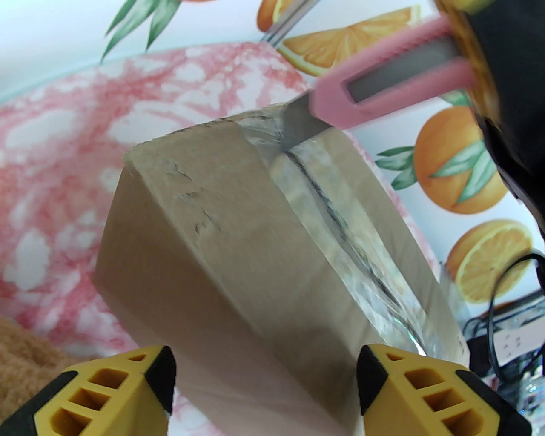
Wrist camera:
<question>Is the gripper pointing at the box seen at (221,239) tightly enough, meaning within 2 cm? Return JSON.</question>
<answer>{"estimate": false}</answer>
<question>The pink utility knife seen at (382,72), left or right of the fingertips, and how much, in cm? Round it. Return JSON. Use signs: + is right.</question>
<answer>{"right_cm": 5}</answer>
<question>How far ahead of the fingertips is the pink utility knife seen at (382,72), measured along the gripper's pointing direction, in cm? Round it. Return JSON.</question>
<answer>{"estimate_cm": 3}</answer>
